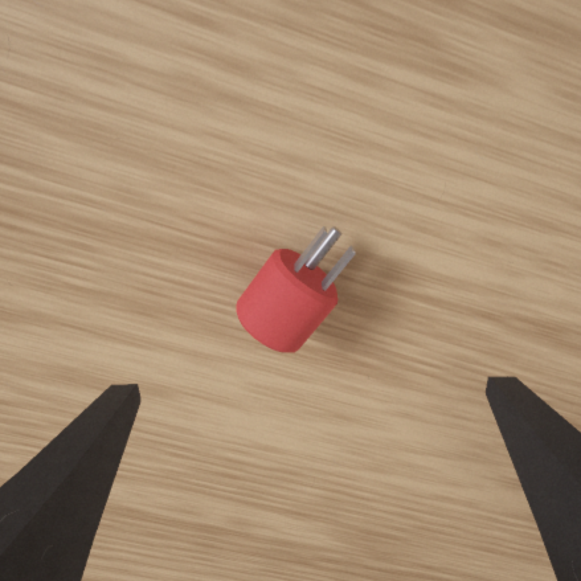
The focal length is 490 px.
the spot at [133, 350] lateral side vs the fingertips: left
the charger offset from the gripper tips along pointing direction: 2.5 inches
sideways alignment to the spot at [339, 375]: 0.6 inches right
